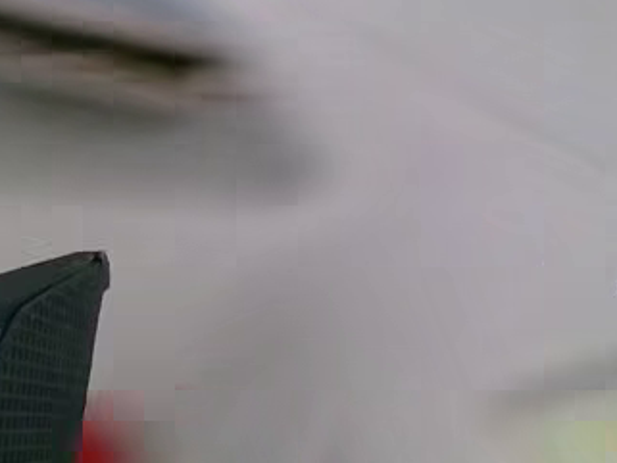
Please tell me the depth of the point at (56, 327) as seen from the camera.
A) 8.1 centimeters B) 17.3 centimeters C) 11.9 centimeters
A)
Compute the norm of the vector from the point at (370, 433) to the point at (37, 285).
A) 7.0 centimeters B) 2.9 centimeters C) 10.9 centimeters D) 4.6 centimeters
C)
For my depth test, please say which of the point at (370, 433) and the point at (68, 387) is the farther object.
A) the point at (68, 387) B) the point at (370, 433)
B)
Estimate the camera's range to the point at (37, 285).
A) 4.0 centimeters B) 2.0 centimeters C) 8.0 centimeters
C)
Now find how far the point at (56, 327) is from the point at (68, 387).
0.8 centimeters
